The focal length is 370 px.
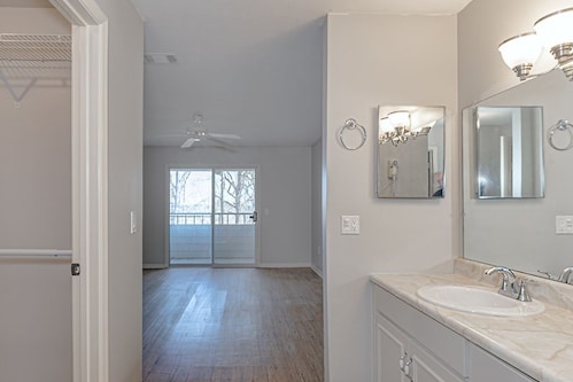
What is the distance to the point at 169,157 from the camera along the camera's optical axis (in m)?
7.31

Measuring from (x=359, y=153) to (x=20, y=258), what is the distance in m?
2.23

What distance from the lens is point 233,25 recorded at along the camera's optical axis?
2.50 meters

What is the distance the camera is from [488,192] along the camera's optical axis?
86.4 inches

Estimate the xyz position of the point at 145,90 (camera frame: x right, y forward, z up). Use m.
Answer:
(-1.50, 3.89, 1.07)

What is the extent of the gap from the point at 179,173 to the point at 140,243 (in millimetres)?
5108

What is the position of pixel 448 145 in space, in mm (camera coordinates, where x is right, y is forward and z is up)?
(1031, 2443, 295)

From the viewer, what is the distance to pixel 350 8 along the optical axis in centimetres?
235

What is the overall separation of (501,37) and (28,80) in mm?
2801

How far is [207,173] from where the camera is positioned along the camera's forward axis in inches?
292

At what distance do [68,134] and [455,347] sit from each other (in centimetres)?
238

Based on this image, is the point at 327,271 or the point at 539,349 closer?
the point at 539,349

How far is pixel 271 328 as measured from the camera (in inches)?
149

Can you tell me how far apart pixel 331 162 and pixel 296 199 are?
16.8ft

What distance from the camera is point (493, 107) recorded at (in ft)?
6.98

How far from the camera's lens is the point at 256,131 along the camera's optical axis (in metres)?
6.01

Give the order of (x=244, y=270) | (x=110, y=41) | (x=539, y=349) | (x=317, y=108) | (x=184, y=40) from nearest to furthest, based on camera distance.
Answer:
(x=539, y=349) → (x=110, y=41) → (x=184, y=40) → (x=317, y=108) → (x=244, y=270)

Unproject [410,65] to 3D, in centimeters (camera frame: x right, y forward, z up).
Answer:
(80, 245, 81)

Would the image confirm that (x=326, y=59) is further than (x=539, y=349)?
Yes

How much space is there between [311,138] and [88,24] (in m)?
5.11

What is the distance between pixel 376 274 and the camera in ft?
7.86

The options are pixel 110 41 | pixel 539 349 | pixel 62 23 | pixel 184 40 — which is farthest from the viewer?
pixel 184 40

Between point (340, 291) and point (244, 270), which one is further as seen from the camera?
point (244, 270)
